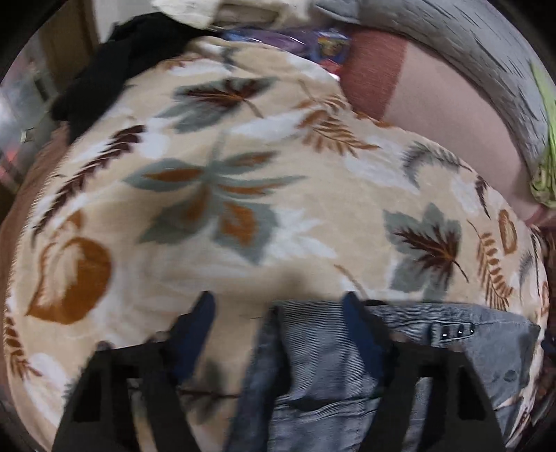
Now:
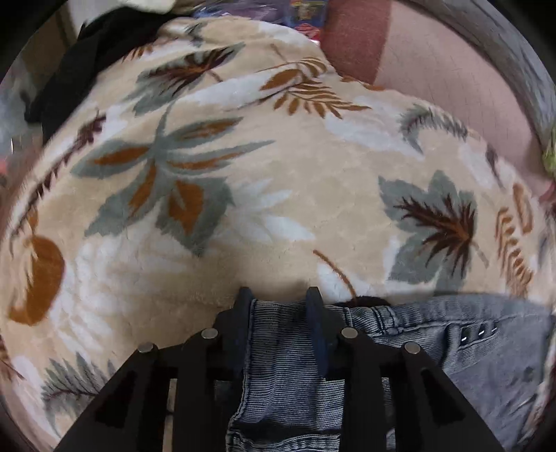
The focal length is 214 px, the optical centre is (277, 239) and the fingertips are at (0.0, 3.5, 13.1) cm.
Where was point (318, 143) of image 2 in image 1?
[338, 179]
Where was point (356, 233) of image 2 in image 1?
[366, 253]
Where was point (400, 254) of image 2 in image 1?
[397, 270]
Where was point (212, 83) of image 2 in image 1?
[253, 115]
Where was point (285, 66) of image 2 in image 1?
[313, 106]
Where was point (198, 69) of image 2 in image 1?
[235, 96]
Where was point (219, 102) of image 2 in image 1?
[264, 137]
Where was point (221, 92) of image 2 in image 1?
[265, 128]
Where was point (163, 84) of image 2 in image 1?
[204, 106]
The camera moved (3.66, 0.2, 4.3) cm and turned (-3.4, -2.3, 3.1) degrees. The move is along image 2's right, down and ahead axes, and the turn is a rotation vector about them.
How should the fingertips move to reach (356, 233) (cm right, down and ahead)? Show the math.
Match in image 1: (366, 253)
Lens distortion: too large to triangulate
Depth by eye: about 14.3 cm
Right of the camera: about 5.6 cm
Down from the camera: about -0.4 cm
Offset = (right, down, depth) - fingertips = (5.6, -0.4, 14.3) - (0.0, 3.5, 13.1) = (5.6, -3.9, 1.2) cm
Would closing now pinch that exact spot? no
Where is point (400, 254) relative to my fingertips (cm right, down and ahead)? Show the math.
Match in image 1: (397, 270)
Lens distortion: too large to triangulate
Depth by eye: about 14.1 cm
Right of the camera: about 9.2 cm
Down from the camera: about 1.1 cm
Offset = (right, down, depth) - fingertips = (9.2, 1.1, 14.1) - (0.0, 3.5, 13.1) = (9.2, -2.4, 1.0) cm
Would closing now pinch that exact spot? no
